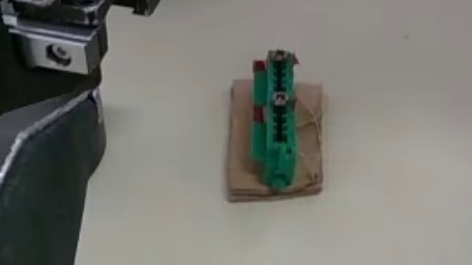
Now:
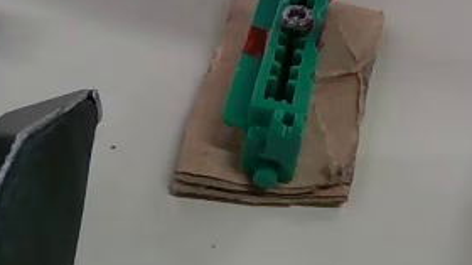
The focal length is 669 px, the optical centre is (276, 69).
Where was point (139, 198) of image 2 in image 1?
[209, 201]
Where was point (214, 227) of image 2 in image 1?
[251, 211]
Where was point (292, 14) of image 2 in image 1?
[278, 97]
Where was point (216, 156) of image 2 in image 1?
[249, 177]
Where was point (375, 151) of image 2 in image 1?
[333, 166]
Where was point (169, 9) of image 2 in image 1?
[207, 97]
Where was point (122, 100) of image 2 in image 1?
[190, 152]
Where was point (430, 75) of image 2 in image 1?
[363, 122]
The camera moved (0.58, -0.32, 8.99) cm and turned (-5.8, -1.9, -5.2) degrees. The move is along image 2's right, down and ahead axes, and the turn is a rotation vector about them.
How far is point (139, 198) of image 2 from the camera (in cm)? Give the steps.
Match in image 1: (209, 201)
Lens distortion: small
With the camera's turn undone = (209, 201) rotated by (5.8, 1.9, 5.2) degrees = (224, 126)
Parallax in x = 224 - 139 = 85 px
Pixels from centre = 224 - 276 = -52 px
Depth = (focal length * move right - pixels from centre * move ahead) / parallax = (669 * 0.58 - (-52) * 8.99) / 85 = (388.02 - (-467.48)) / 85 = 855.5 / 85 = 10.1 cm
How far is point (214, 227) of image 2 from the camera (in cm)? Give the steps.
Match in image 1: (251, 211)
Lens distortion: small
With the camera's turn undone = (251, 211) rotated by (5.8, 1.9, 5.2) degrees = (264, 140)
Parallax in y = 140 - 227 = -87 px
Pixels from centre = 140 - 69 = 71 px
Depth = (focal length * move down - pixels from centre * move ahead) / parallax = (669 * (-0.32) - 71 * 8.99) / (-87) = (-214.08 - 638.29) / (-87) = -852.37 / (-87) = 9.8 cm
